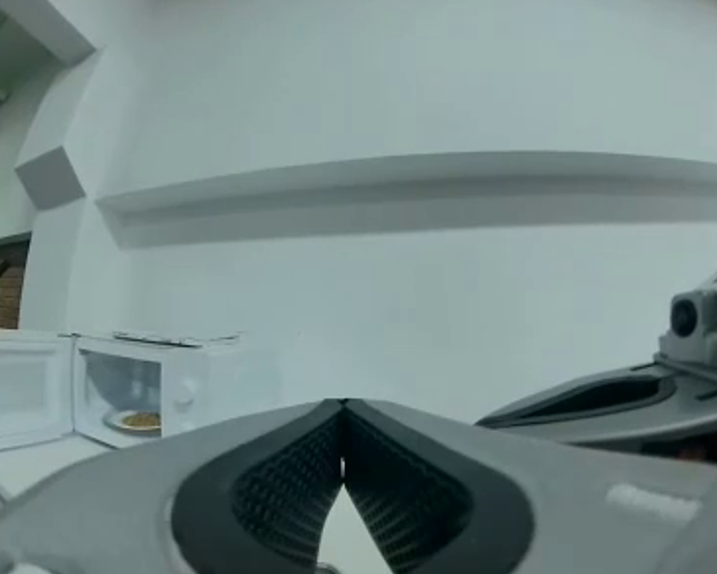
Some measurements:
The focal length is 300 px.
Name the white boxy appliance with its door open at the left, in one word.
Microwave

the depth at the spot at (x=454, y=354)?
78.9 cm

Determine whether the food at (x=134, y=423) is located at a distance greater than 26 cm from the camera. Yes or no?
Yes

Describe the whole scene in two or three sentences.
A gripper with dark, textured inner pads fills the bottom of the view, its tips touching, and another gripper-like device sits at the right. On the left, a white microwave stands with its door open and a plate of food inside. Behind everything is a plain pale wall with a long horizontal ledge.

quick check: the spot at (x=552, y=425) or the spot at (x=142, y=22) closer to cam?
The spot at (x=552, y=425)

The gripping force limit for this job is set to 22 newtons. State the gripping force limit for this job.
22 newtons

How far back from the lens is the spot at (x=532, y=288)?
78.1 cm

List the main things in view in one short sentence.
There are two grey gripper devices, an open white microwave, a plate of food and a pale wall with a ledge.

